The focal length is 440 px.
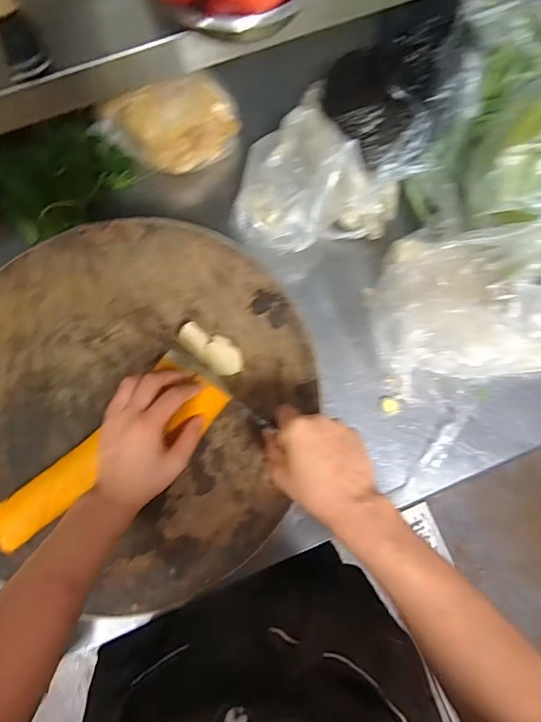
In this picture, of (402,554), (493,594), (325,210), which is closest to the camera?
(402,554)

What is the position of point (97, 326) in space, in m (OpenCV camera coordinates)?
(-0.214, -0.043, 0.543)

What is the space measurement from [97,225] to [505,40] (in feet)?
1.920

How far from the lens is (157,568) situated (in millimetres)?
489

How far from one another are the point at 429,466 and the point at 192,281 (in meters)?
0.397

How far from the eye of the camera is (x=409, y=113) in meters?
0.606

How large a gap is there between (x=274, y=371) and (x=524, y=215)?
1.092 feet

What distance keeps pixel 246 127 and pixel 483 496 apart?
1.153 meters

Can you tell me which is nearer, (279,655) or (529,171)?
(279,655)

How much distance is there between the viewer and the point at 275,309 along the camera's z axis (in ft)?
1.845

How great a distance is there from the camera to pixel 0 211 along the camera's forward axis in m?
0.621

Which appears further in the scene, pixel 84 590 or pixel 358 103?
pixel 358 103

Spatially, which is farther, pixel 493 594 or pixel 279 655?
pixel 493 594

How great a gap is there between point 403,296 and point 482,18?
374mm

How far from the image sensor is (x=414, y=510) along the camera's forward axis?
1.273 metres

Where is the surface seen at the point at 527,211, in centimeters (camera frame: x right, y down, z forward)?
(28.3, -16.5, 49.5)

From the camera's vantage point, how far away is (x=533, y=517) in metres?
1.297

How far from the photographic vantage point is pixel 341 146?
561 millimetres

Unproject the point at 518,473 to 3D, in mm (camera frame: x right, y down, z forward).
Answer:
(715, 323, 1316)

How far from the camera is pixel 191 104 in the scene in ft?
2.015

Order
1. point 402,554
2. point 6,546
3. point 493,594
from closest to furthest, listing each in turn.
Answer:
point 402,554 → point 6,546 → point 493,594

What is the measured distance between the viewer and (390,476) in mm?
602

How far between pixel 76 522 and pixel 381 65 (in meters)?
0.688
